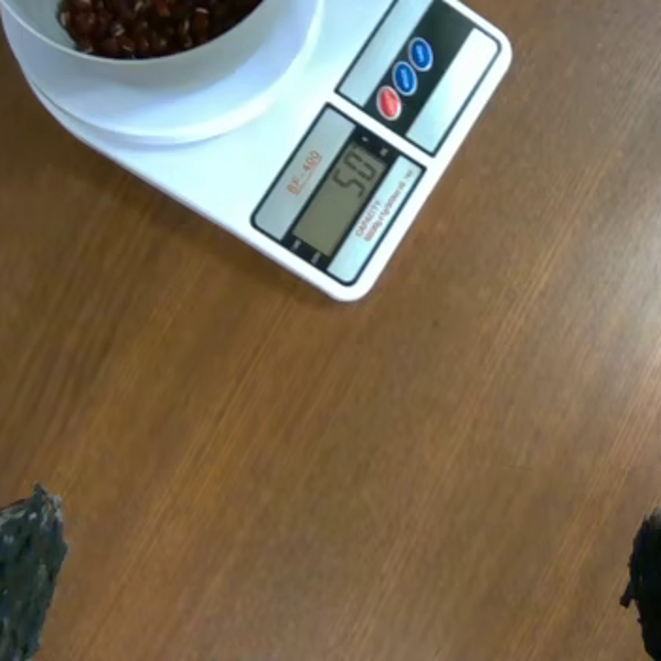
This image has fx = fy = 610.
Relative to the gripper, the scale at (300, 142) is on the left.
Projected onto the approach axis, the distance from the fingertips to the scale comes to 0.215 meters.
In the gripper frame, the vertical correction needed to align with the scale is 0.024 meters up.
